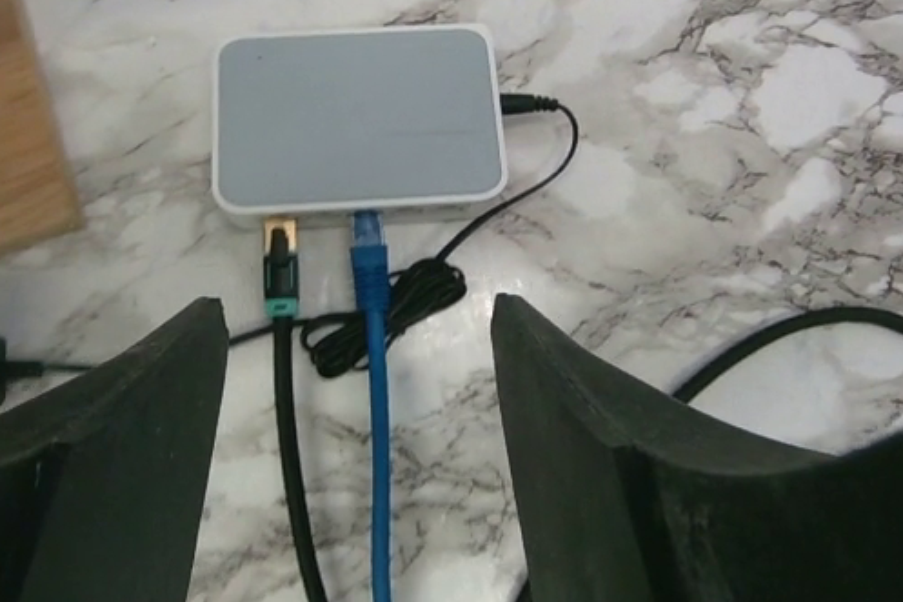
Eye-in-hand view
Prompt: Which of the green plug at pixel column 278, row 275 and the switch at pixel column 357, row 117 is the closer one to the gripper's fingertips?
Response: the green plug

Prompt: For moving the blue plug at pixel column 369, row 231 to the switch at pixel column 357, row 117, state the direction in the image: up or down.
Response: up

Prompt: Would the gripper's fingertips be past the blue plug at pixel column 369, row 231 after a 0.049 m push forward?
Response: no

